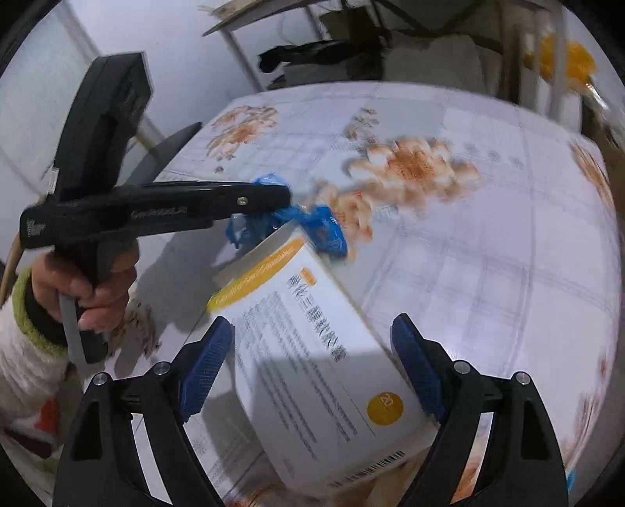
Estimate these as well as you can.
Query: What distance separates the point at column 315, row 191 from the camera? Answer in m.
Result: Depth: 0.202 metres.
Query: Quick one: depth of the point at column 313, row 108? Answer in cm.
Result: Somewhere near 29.8 centimetres.
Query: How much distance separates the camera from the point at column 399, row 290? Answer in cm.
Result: 13.6 centimetres.
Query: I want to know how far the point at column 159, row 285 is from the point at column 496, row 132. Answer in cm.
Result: The distance is about 38.8 centimetres.
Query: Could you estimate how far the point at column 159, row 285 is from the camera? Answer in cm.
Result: Approximately 21.2 centimetres.
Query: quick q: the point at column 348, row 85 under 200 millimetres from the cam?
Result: no
